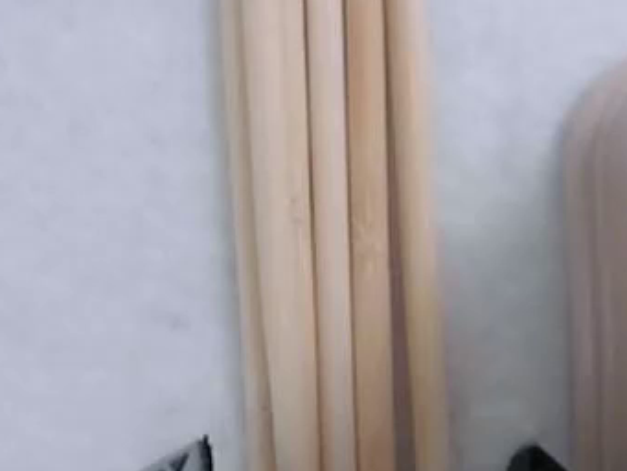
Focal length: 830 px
Quick one: depth of the pale wooden chopsticks located at (324, 151) (cm)? Reply in plain English.
Answer: Roughly 13.1 cm from the viewpoint.
Give me the range from the camera to the spot at pixel (96, 407). In cm, please. Reply in plain English.
Answer: Roughly 13.1 cm from the viewpoint.
From this vantage point, how far off is the spot at pixel (556, 179) (cm)? Reply in plain English.
Answer: It's about 13.4 cm away.
I need to know: is the spot at pixel (302, 378) over 6 cm from the camera?
Answer: yes
